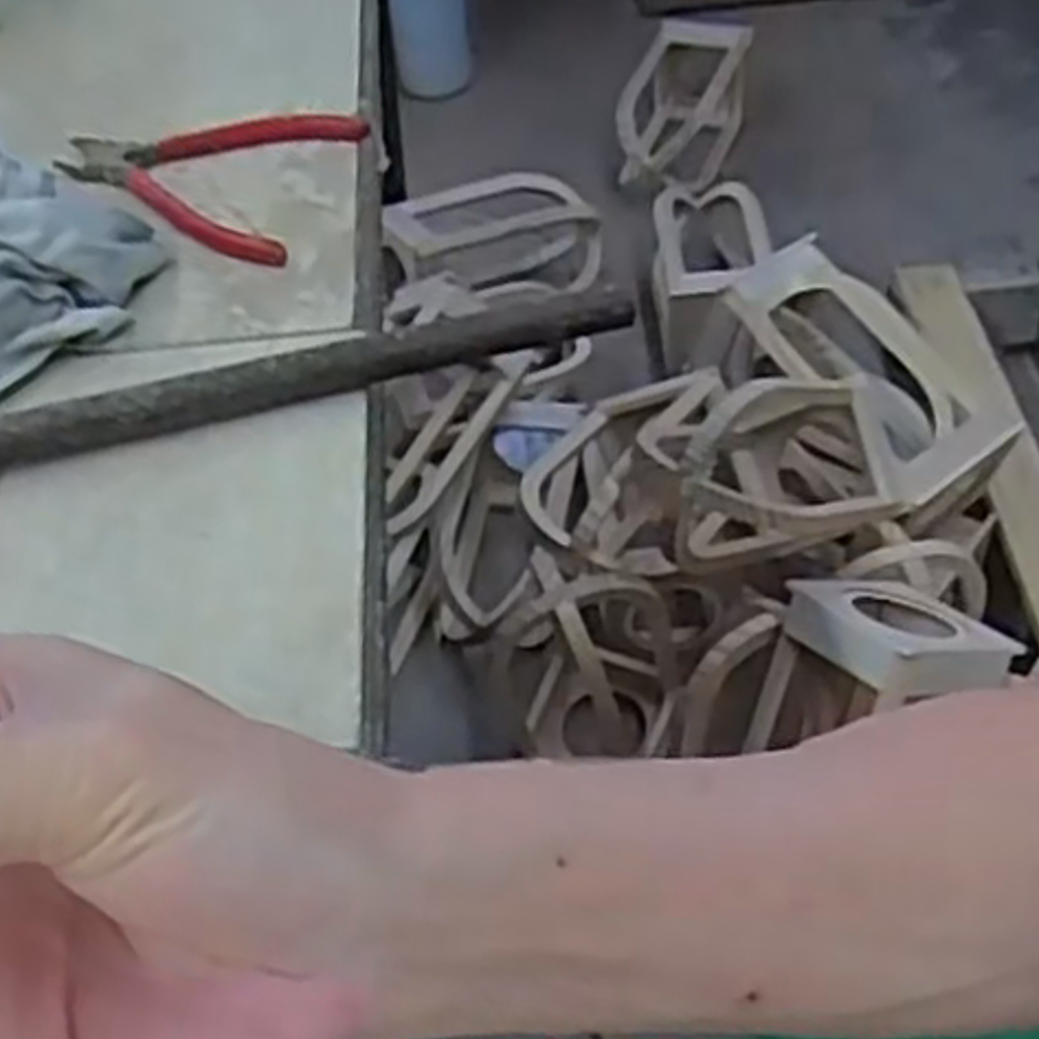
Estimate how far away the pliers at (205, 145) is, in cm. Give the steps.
Opposite edges: (67, 159), (367, 137)
Actual size parallel to the image plane ≈ 14.7 cm
Size in the image = √((367 − 67)² + (159 − 137)²) = 301 px
Focal length ≈ 1430 px
Distance = focal length × actual size / size in the image = 1430 × 14.7 / 301 = 69.8 cm
